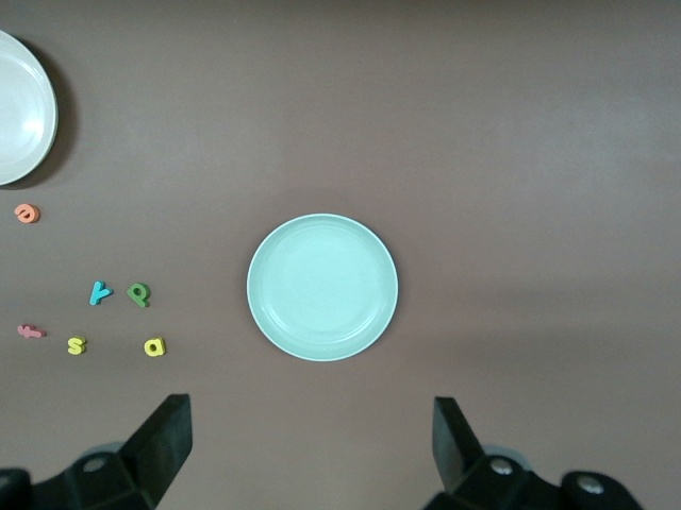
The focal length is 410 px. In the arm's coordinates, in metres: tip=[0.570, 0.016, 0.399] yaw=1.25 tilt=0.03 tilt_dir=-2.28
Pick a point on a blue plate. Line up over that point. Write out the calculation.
Blue plate: pixel (322, 275)
Spot straight below the gripper: (340, 270)
Error right in the image ≈ -0.025 m
Error up in the image ≈ -0.007 m
Image right, in the arm's axes = (cos(yaw), sin(yaw)) = (cos(1.25), sin(1.25)) = (0.315, 0.949)
Image up, in the arm's axes = (-sin(yaw), cos(yaw)) = (-0.949, 0.315)
Move = error right × image right + error up × image up = -0.025 × (0.315, 0.949) + (-0.007) × (-0.949, 0.315) = (-0.001, -0.026) m
Goal = tip + move = (0.570, 0.016) + (-0.001, -0.026) = (0.569, -0.010) m
Distance to move = √((-0.001)² + (-0.026)²) = 0.026 m
Already lined up (within 0.02 m)? 0.026 ≥ 0.02, so no
